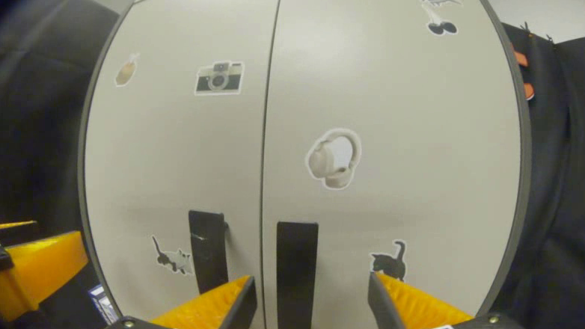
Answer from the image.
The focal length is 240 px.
The physical width of the headphone sticker at pixel <333, 156> comes out to 3.8 cm.
